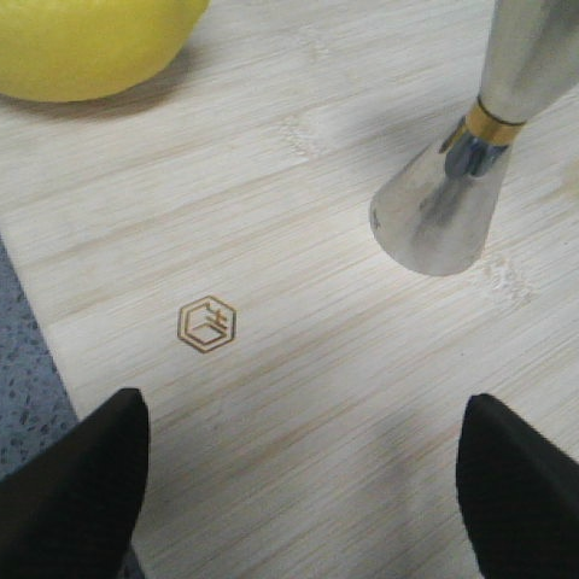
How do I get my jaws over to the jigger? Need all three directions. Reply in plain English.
0.039 m right, 0.021 m up and 0.079 m forward.

